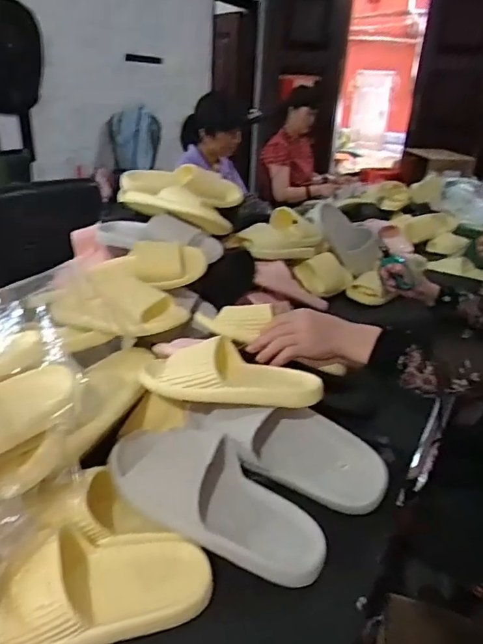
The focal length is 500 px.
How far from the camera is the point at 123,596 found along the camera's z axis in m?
0.49

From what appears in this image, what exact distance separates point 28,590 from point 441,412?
68.1cm

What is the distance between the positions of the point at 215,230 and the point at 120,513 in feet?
1.91

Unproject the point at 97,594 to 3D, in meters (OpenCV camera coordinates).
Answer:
(-0.142, 0.270, 0.489)

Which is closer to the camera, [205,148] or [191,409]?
[191,409]

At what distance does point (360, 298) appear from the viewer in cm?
134.3

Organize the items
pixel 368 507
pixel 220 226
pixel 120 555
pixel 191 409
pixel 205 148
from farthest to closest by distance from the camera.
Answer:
pixel 205 148
pixel 220 226
pixel 191 409
pixel 368 507
pixel 120 555

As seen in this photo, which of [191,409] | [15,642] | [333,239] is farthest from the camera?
[333,239]

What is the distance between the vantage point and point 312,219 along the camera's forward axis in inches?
52.02

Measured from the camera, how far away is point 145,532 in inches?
21.32

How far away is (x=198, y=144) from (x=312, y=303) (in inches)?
51.83

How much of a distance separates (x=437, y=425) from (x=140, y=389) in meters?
0.51

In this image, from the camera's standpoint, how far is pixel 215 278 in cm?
98.5

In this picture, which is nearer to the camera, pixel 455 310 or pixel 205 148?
pixel 455 310

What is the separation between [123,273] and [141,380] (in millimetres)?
239

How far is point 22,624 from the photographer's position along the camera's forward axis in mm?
437

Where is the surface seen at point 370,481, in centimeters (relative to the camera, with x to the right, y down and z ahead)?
(15.3, 18.9, 58.9)

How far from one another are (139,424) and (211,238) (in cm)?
44.0

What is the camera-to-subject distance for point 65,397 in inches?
20.81

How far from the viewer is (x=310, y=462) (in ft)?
2.04

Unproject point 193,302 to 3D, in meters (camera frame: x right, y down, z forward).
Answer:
(-0.089, -0.037, 0.916)

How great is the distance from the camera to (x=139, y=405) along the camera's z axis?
68.6cm

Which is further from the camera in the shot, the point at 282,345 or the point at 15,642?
the point at 282,345
